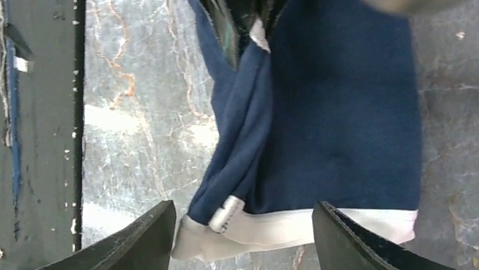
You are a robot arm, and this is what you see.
**Question:** Would lining up on the cloth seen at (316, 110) mean heading right?
**Answer:** yep

**Question:** How much further along its pointing direction must the tool tip go to reach the level of the cloth? In meters, please. Digits only.
**Answer:** 0.049

